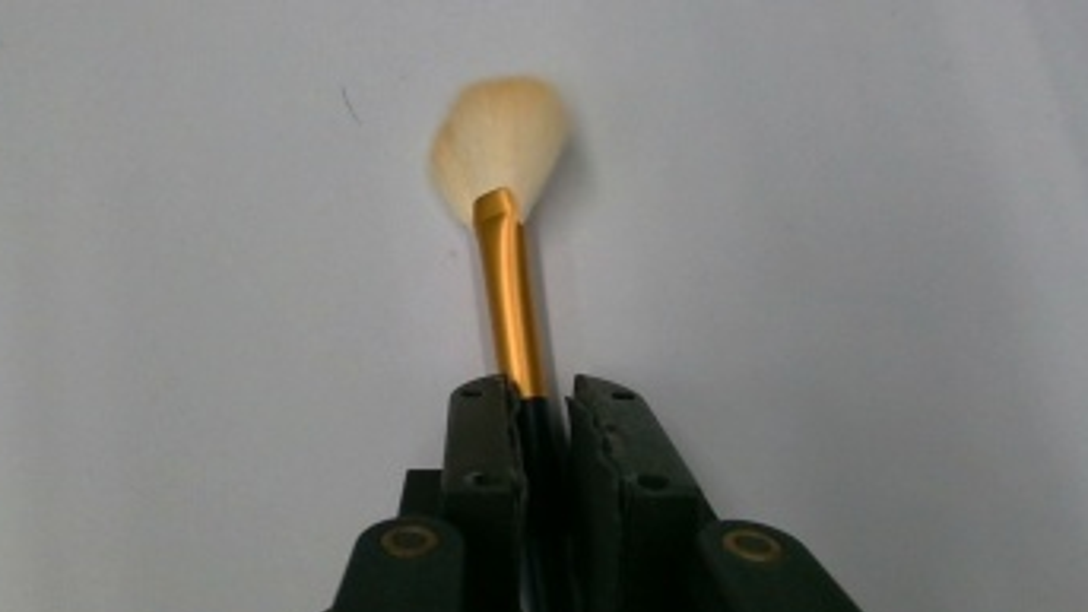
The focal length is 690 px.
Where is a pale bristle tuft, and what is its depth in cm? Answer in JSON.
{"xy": [502, 134], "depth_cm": 10.6}
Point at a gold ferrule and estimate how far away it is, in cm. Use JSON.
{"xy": [499, 229], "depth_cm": 11.0}
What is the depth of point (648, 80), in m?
0.121
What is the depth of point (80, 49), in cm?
13.2
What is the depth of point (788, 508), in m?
0.105
